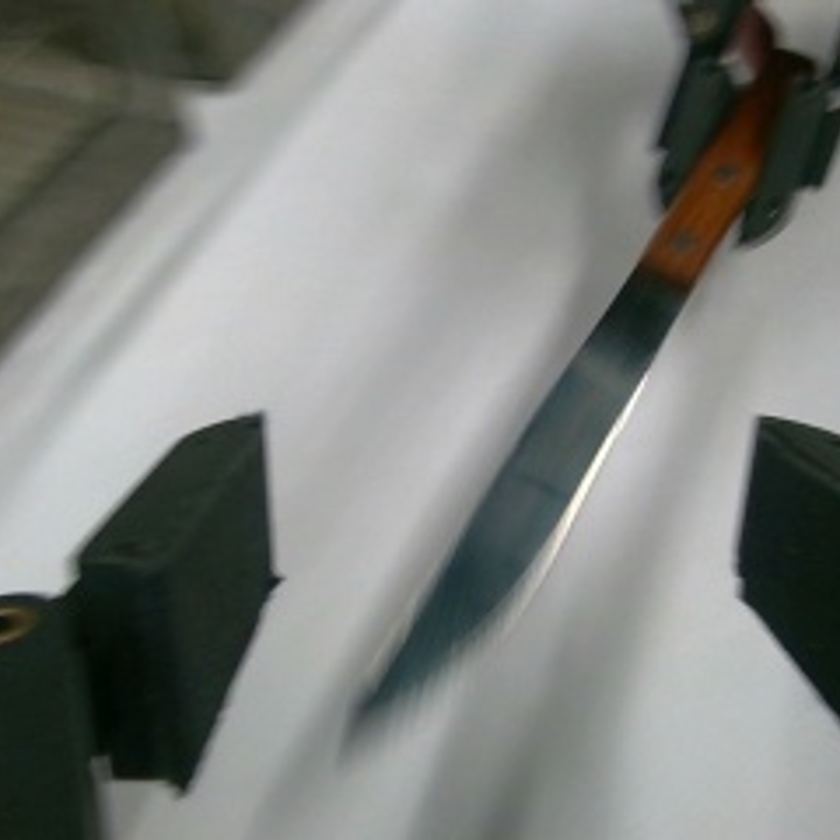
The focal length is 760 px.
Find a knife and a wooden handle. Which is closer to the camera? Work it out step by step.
Knife: at (519, 523), depth: about 17.4 cm
Wooden handle: at (722, 183), depth: about 19.8 cm
Compare the depths: 17.4 < 19.8
Closer: knife
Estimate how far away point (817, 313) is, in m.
0.219
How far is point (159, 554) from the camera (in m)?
0.066
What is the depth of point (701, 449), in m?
0.193
